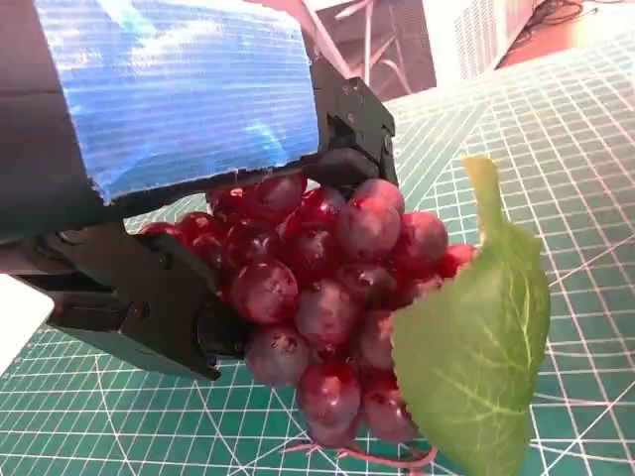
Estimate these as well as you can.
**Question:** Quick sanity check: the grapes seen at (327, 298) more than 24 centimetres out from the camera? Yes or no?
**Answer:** No.

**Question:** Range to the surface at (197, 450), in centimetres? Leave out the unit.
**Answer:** 14.4

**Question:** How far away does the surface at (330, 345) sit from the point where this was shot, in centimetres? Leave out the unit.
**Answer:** 11.1

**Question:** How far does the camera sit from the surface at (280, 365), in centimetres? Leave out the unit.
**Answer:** 10.8

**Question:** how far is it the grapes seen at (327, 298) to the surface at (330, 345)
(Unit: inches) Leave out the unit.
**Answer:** 0.5

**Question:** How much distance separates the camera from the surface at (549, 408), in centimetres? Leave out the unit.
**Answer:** 11.3

